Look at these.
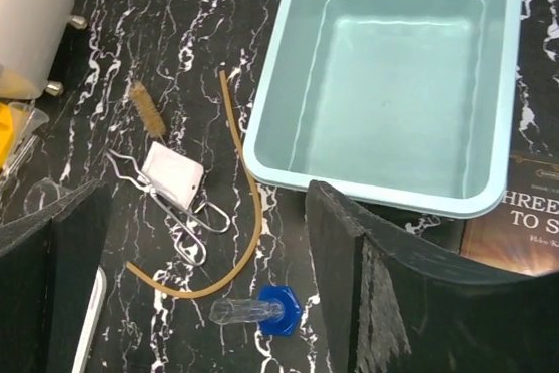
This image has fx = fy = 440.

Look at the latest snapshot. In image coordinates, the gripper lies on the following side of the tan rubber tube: right.
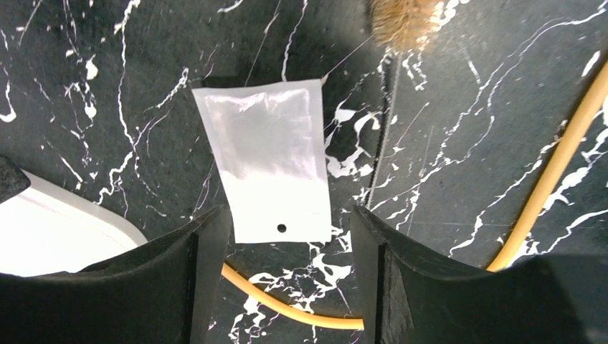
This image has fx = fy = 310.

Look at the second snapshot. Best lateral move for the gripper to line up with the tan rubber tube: right.
